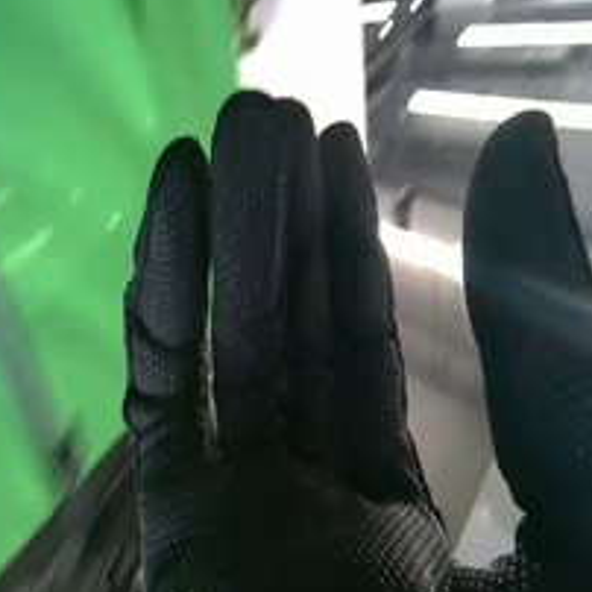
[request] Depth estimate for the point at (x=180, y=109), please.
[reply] I'd estimate 1.207 metres.
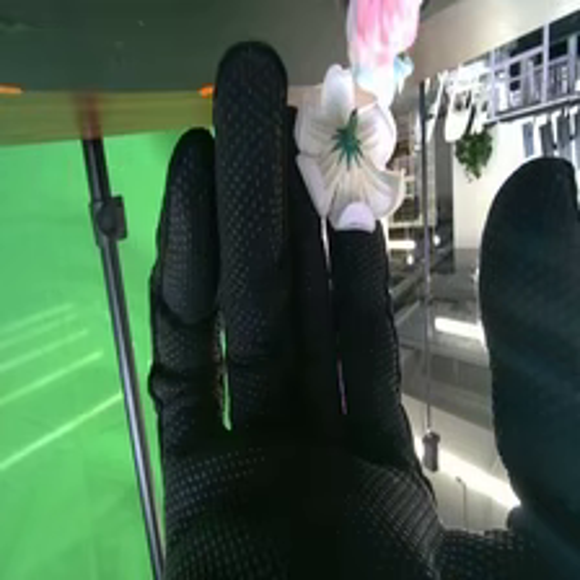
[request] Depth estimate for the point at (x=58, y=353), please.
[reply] I'd estimate 0.992 metres.
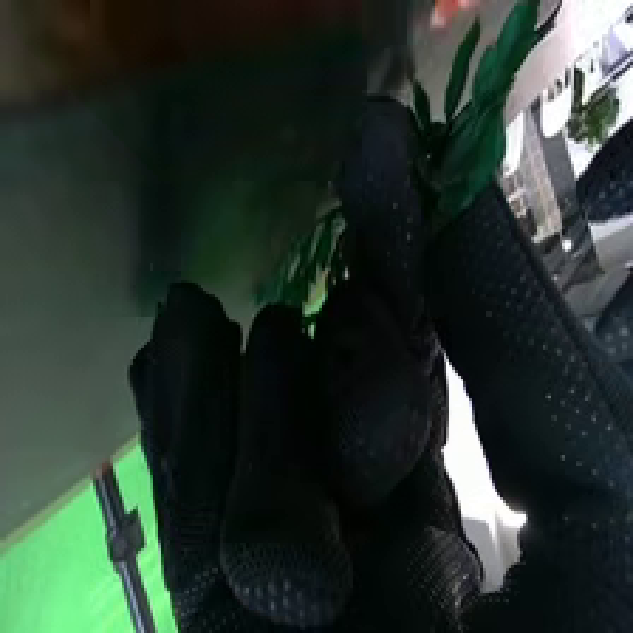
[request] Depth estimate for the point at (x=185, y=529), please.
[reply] I'd estimate 0.076 metres.
